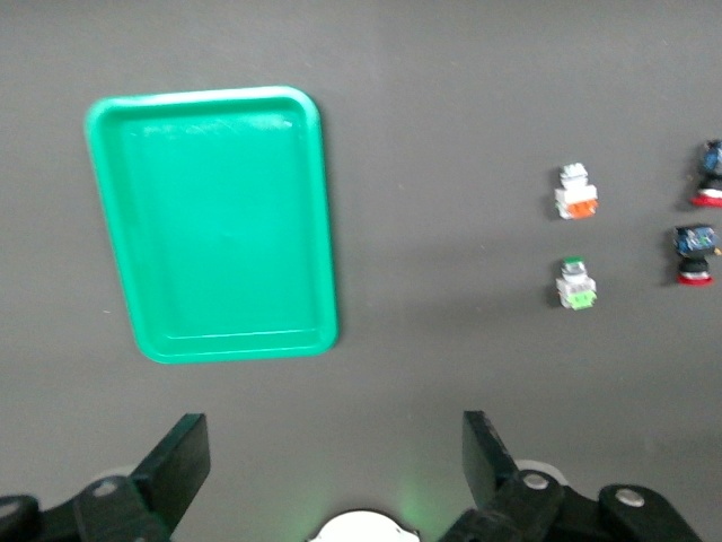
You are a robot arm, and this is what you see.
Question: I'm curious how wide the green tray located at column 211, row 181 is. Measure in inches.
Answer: 10.6

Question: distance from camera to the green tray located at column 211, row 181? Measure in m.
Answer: 0.539

